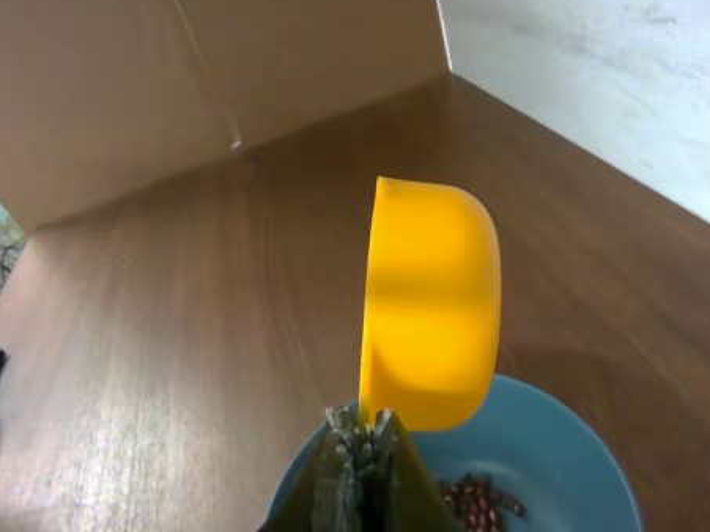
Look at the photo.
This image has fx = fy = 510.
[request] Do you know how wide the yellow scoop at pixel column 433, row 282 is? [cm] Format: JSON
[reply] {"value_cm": 3.0}
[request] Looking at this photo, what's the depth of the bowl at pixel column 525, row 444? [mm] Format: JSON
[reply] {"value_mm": 274}
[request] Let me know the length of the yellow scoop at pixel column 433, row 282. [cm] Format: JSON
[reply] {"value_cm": 5.7}
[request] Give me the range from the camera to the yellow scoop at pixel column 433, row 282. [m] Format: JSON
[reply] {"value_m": 0.109}
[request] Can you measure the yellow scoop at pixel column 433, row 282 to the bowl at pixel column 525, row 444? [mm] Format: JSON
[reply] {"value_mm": 204}
